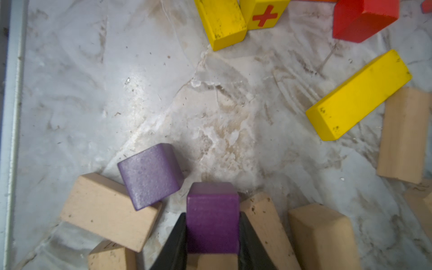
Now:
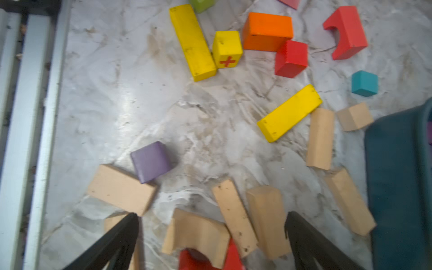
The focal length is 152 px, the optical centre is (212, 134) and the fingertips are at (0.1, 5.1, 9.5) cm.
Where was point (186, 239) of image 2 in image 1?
out of view
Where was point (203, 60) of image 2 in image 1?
[228, 15]
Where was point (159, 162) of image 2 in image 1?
[163, 176]
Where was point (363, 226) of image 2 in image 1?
out of view
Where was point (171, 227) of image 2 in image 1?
out of view
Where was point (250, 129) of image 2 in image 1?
[296, 121]
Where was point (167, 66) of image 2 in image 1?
[174, 28]
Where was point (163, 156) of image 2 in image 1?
[169, 166]
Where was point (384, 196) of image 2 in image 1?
out of view
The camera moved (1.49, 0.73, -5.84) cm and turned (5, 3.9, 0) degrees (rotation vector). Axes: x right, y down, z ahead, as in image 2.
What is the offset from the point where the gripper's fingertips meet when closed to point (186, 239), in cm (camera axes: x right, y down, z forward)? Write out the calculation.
In image 1: out of view, so can't triangulate
Estimated depth ~ 15.5 cm
Right of the camera ~ -2.7 cm
Down from the camera ~ 10.1 cm
Offset = (right, down, depth) - fingertips = (-2.7, 10.1, 15.5) - (0.1, 5.1, 9.5) = (-2.8, 5.0, 6.0) cm
Would closing now pinch that exact spot? no
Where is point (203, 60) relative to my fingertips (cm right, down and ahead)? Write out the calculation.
In image 1: (228, 15)
Lens distortion: small
Without the rotation = (228, 15) rotated by (-5, -3.9, 0) degrees = (217, 36)
Disparity in y = 36 - 60 = -24 px
Pixels from centre = 36 - 134 = -98 px
Depth = (focal length * move down - pixels from centre * move ahead) / disparity = (152 * 0.73 - (-98) * (-5.84)) / (-24) = (110.96 - 572.32) / (-24) = -461.36 / (-24) = 19.2 cm
Right of the camera ~ -1.1 cm
Down from the camera ~ -8.7 cm
Offset = (right, down, depth) - fingertips = (-1.1, -8.7, 19.2) - (0.1, 5.1, 9.5) = (-1.2, -13.8, 9.7) cm
Would closing now pinch that exact spot? no
